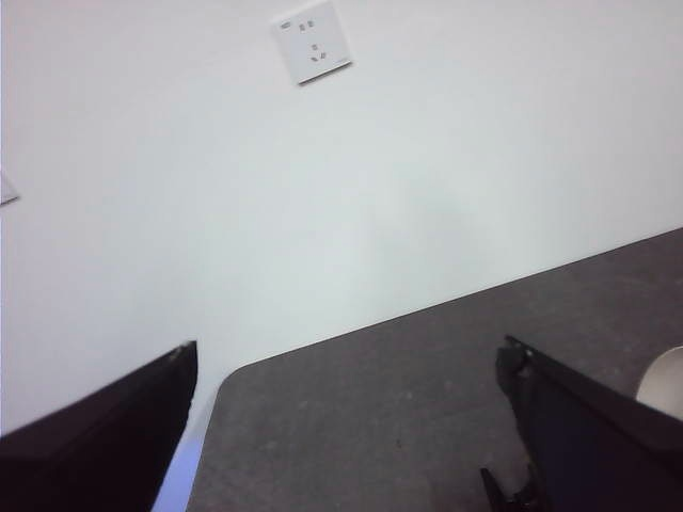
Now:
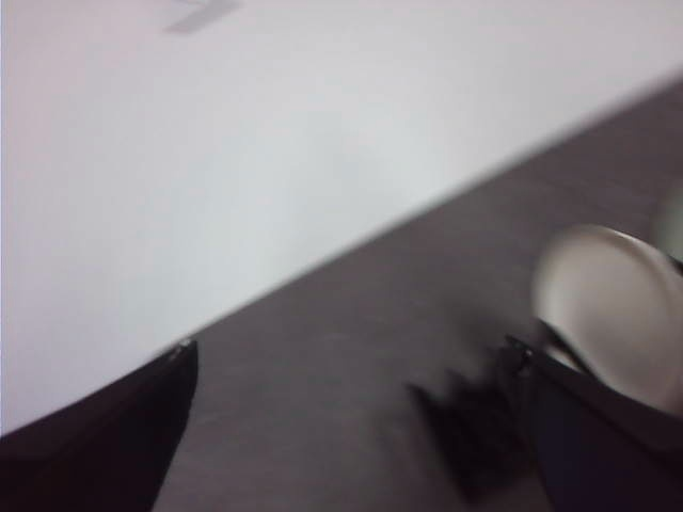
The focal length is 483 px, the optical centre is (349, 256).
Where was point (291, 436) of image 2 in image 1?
[331, 481]
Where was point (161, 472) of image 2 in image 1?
on the gripper
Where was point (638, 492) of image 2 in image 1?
on the gripper
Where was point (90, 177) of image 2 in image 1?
[195, 195]
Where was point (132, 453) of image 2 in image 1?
on the gripper
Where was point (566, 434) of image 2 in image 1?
on the gripper
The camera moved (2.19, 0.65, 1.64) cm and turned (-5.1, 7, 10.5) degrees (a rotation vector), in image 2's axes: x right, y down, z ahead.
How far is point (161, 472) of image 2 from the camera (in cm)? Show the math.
In image 1: it moves with the camera, so can't triangulate
Depth by eye ≈ 11.2 cm
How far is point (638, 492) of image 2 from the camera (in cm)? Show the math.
In image 1: it moves with the camera, so can't triangulate
Depth by eye ≈ 8.1 cm
